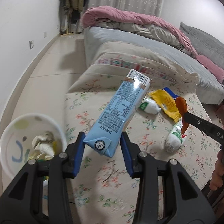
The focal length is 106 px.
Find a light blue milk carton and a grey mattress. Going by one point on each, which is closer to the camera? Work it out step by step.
Light blue milk carton: at (120, 110), depth ≈ 11.3 cm
Grey mattress: at (141, 45), depth ≈ 30.0 cm
Comparison: 11.3 < 30.0
Closer to the camera: light blue milk carton
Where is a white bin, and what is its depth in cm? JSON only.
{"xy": [29, 144], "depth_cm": 28.9}
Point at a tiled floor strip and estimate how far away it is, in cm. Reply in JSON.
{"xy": [43, 69], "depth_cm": 91.8}
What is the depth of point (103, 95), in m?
0.290
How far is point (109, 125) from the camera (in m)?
0.107
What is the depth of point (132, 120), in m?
0.252
